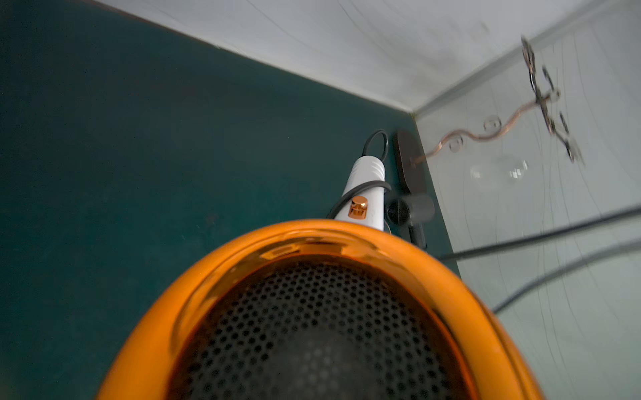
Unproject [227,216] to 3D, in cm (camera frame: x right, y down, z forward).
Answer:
(-13.7, 3.4, 34.6)

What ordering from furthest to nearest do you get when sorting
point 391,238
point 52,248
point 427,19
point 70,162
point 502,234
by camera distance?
point 502,234 → point 427,19 → point 70,162 → point 52,248 → point 391,238

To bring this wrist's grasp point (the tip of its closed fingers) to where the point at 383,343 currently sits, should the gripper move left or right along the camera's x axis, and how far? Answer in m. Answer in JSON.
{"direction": "right", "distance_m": 0.017}

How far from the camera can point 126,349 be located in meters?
0.060

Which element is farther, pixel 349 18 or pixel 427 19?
pixel 427 19

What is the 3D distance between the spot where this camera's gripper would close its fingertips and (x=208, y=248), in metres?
0.272

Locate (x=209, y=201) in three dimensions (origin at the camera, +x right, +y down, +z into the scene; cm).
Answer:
(-16.0, 1.2, 33.5)

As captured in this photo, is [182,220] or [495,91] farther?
[495,91]

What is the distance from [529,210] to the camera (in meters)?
0.627

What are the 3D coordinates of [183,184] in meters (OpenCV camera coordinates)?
(-0.190, -0.011, 0.321)

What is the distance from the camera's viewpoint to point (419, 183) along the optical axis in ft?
2.225

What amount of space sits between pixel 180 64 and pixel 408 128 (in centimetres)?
68.2

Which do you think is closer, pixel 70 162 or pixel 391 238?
pixel 391 238

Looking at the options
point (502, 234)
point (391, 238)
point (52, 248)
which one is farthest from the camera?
point (502, 234)

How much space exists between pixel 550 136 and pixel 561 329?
0.475m

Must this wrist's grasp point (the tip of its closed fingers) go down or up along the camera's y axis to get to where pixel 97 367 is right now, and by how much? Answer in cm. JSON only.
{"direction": "down", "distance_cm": 11.8}

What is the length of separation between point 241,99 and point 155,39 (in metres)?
0.145

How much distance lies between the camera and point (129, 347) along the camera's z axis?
60 mm

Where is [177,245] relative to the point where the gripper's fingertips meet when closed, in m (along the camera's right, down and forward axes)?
(-0.185, 0.015, 0.203)

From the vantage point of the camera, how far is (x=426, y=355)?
0.058 m

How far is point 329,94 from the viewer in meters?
0.573

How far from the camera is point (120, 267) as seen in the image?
0.260 metres

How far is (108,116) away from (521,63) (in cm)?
94.8

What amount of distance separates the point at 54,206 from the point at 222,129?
0.218 m

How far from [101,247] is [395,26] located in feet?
1.990

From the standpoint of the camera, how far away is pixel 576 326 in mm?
565

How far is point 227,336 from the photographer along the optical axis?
6.4cm
